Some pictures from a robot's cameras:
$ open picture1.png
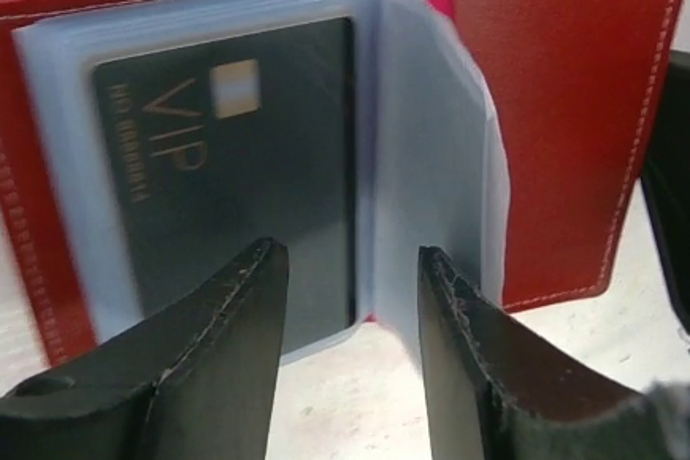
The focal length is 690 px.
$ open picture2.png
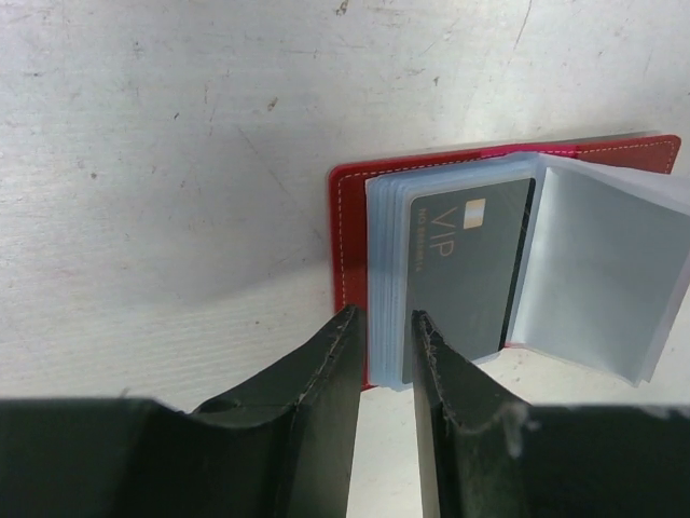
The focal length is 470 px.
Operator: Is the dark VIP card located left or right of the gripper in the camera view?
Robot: right
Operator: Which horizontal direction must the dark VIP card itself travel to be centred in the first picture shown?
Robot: right
